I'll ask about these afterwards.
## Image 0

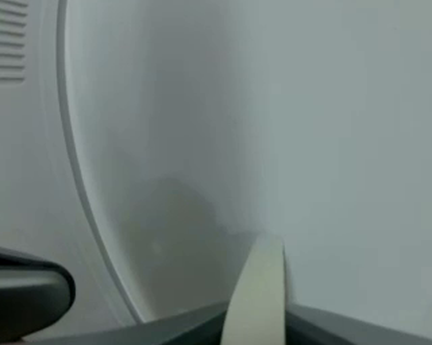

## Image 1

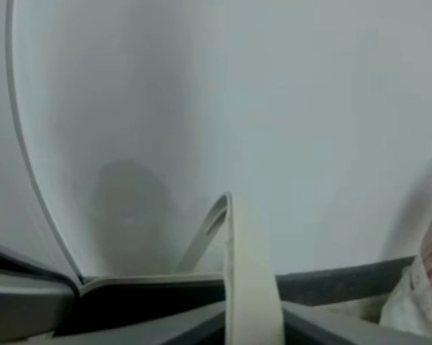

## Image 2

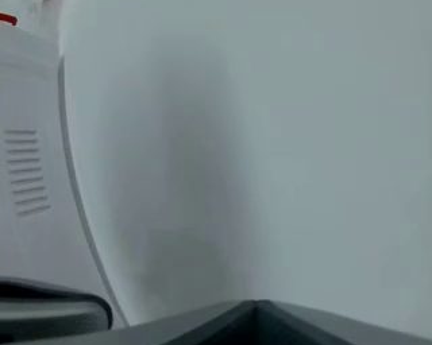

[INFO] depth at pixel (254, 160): 23 centimeters
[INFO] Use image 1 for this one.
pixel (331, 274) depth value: 30 centimeters
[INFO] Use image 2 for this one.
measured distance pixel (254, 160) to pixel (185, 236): 13 centimeters
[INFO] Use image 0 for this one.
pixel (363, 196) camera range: 15 centimeters
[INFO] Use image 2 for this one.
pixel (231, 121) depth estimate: 23 centimeters
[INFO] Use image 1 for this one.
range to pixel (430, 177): 22 centimeters
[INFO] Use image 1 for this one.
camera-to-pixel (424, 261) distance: 15 centimeters
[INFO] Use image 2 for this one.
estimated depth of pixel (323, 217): 20 centimeters
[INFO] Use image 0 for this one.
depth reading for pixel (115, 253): 27 centimeters
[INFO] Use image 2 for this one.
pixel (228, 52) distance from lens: 23 centimeters
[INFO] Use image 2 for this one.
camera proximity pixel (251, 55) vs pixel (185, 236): Pixel (251, 55)
